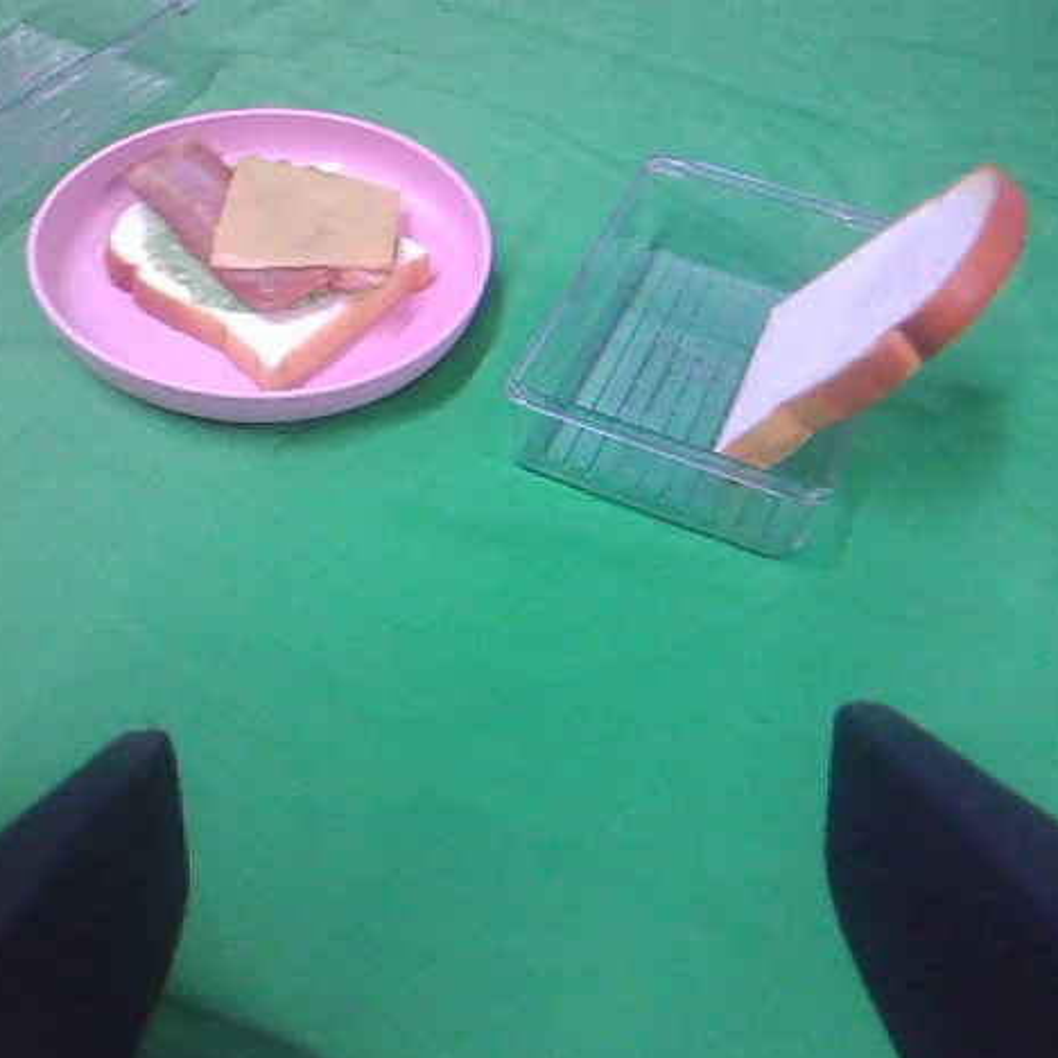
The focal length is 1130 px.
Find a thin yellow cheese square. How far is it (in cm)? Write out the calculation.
Pixel: (292, 215)
Edge pixels: (222, 212), (399, 212)
Apparent size = 399 - 222 = 177 px
True size ≈ 8.1 cm
Distance = focal length * true size / apparent size = 1130 * 8.1 / 177 = 51.7 cm
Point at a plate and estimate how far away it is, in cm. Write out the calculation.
Pixel: (136, 351)
Edge pixels: (28, 265), (489, 265)
Apparent size = 489 - 28 = 461 px
True size ≈ 20.1 cm
Distance = focal length * true size / apparent size = 1130 * 20.1 / 461 = 49.3 cm
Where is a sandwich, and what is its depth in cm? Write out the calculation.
Pixel: (272, 261)
Edge pixels: (110, 229), (394, 305)
Apparent size = sqrt((394 - 110)^2 + (305 - 229)^2) = 294 px
True size ≈ 13.3 cm
Distance = focal length * true size / apparent size = 1130 * 13.3 / 294 = 51.1 cm
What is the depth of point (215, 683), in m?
0.40
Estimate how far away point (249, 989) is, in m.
0.34
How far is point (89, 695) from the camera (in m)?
0.39
